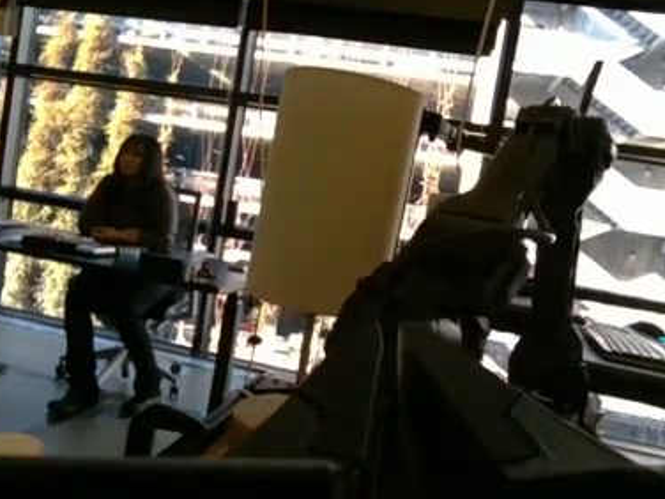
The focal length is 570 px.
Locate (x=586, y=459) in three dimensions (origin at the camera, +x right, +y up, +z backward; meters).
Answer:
(0.026, -0.021, -0.058)

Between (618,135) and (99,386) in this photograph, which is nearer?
(99,386)

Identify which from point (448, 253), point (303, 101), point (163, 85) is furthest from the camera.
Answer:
point (163, 85)

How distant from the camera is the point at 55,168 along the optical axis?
368.0 centimetres

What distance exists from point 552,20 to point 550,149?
3097 millimetres

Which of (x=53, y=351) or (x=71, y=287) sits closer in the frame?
(x=71, y=287)

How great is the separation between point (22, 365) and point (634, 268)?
3.389m

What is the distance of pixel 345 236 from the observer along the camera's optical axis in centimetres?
59.2

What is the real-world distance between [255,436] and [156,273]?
2128 mm

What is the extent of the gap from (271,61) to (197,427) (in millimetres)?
3092

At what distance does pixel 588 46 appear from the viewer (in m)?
3.144

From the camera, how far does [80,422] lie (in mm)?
2535

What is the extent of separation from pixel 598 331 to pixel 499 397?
137.0cm

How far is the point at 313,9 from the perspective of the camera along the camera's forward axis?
10.855 ft

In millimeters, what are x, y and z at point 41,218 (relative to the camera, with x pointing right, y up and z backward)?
(-1890, 202, -3699)

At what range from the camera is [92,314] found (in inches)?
107.12

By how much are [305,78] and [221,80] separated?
3.055 m

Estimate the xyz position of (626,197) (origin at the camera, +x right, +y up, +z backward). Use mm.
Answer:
(1630, 289, -3152)

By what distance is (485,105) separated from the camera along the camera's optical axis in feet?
10.530

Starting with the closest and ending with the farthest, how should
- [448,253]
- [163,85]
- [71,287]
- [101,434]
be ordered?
1. [448,253]
2. [101,434]
3. [71,287]
4. [163,85]

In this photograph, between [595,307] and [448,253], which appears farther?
[595,307]

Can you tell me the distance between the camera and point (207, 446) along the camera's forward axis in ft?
2.019

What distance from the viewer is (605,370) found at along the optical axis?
104.9 cm
